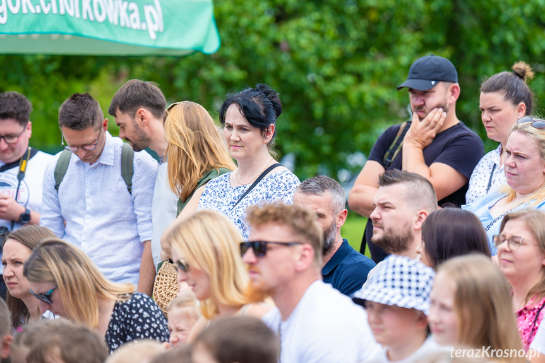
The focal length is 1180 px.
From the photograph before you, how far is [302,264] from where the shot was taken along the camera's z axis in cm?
467

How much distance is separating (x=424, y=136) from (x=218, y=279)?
3.50m

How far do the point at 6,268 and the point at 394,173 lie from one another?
244 centimetres

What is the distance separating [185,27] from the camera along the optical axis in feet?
28.7

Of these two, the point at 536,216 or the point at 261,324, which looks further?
the point at 536,216

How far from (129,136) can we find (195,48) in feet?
2.64

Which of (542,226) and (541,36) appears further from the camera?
(541,36)

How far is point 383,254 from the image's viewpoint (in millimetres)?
8305

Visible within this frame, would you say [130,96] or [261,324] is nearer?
[261,324]

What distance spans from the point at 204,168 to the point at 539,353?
11.4 ft

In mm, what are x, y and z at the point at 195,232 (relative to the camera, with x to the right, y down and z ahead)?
(-333, 221, 5113)

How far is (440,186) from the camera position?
7820mm

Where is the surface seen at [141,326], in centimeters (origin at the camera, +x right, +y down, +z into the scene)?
(-70, 77, 628)

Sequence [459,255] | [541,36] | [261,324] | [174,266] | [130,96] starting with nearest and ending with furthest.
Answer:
[261,324]
[459,255]
[174,266]
[130,96]
[541,36]

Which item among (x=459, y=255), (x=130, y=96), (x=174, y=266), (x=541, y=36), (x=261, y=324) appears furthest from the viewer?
(x=541, y=36)

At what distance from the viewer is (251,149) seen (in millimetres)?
7297

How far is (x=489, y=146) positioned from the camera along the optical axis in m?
20.7

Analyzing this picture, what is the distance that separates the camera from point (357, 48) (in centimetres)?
2122

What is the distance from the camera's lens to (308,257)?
470 centimetres

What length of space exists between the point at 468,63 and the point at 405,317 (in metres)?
17.4

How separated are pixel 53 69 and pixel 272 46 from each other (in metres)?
3.72

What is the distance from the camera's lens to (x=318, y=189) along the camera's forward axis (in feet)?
23.3

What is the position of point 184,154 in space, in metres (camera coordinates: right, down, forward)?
(-0.58, -0.18, 7.76)
